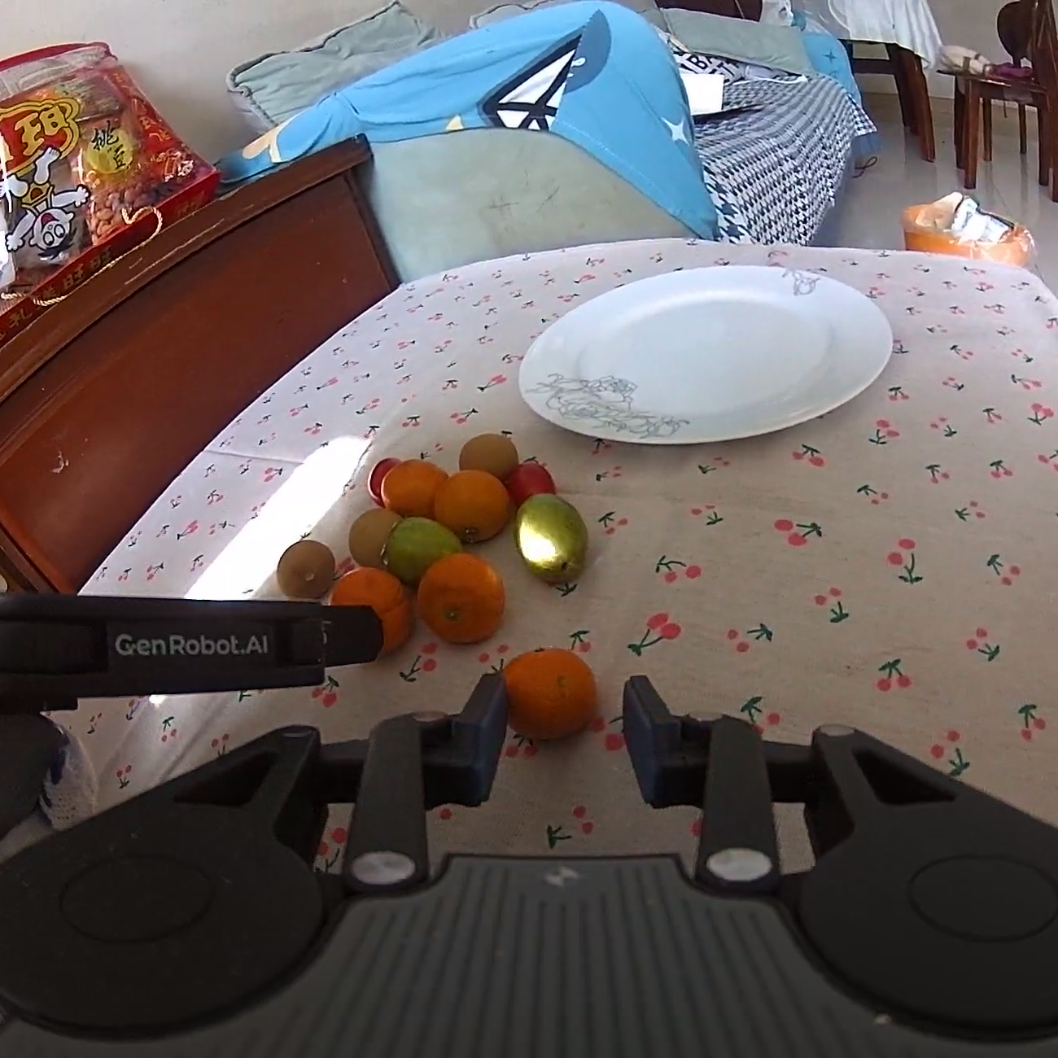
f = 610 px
Suppose a fan blew on the white plate seen at [697, 354] from the side that faces the centre of the picture. Which way would it get pushed, left or right? right
Bucketing x into two bins where bin 0 is the right half, which does the part of the white plate seen at [697, 354] fall in, column 1 or column 0? column 0
